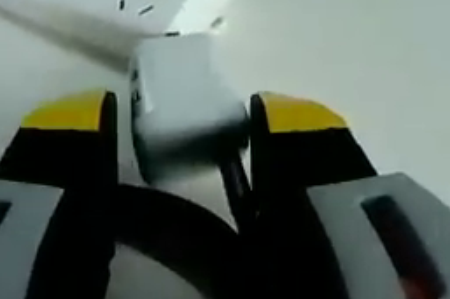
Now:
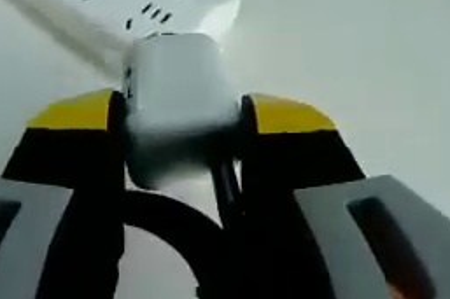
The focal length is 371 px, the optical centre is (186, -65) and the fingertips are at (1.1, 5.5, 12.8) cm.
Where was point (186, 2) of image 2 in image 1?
out of view
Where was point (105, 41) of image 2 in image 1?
[100, 27]
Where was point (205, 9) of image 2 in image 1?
out of view
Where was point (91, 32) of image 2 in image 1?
[85, 24]
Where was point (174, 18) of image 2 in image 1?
out of view
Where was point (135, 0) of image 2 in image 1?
out of view
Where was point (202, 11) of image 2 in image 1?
out of view
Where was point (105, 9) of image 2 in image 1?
out of view
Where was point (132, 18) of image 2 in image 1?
out of view
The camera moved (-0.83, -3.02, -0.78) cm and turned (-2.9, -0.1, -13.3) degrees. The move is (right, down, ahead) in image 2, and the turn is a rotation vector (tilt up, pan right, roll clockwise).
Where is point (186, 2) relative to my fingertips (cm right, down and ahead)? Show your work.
In image 1: out of view, so can't triangulate
Depth ≈ 21.3 cm
Right of the camera = (x - centre x) * depth / focal length = (186 - 186) * 21.3 / 371 = 0.0 cm
Down from the camera = (y - centre y) * depth / focal length = (2 - (-65)) * 21.3 / 371 = 3.8 cm
From the fingertips = (right, down, depth) - fingertips = (0.0, 3.8, 21.3) - (1.1, 5.5, 12.8) = (-1.1, -1.7, 8.5) cm
Would the fingertips close on that exact spot? no
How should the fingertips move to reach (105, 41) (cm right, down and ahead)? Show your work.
In image 1: (100, 27)
Lens distortion: small
Without the rotation = (100, 27) rotated by (2.9, 0.1, 13.3) degrees = (85, -14)
Disparity in y = -14 - 41 = -55 px
Pixels from centre = -14 - (-65) = 51 px
Depth = (focal length * move down - pixels from centre * move ahead) / disparity = (371 * (-3.02) - 51 * (-0.78)) / (-55) = (-1120.42 - (-39.78)) / (-55) = -1080.64 / (-55) = 19.6 cm
Right of the camera ≈ -4.4 cm
Down from the camera ≈ 5.8 cm
From the fingertips = (right, down, depth) - fingertips = (-4.4, 5.8, 19.6) - (1.1, 5.5, 12.8) = (-5.5, 0.3, 6.8) cm
Would the fingertips close on that exact spot? no
